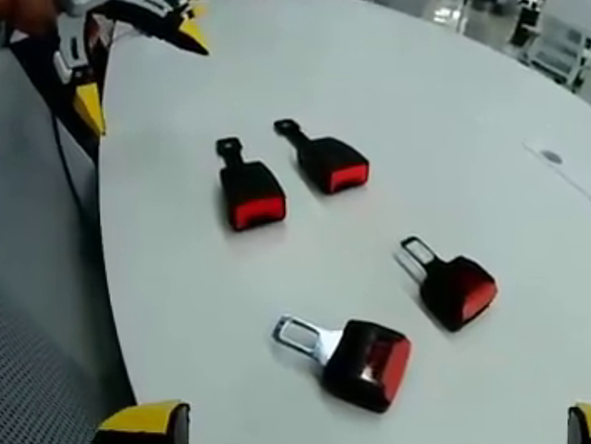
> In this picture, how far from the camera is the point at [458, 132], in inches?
Approximately 18.8 in.
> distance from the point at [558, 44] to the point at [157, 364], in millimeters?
That's roughly 3526 mm.
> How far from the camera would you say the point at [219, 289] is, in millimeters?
Maybe 267 mm.
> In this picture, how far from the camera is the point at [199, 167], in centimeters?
Estimated at 38.2 cm.
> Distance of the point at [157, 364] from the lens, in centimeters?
The camera is 21.9 cm from the point at [157, 364].
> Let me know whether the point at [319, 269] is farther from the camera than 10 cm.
yes
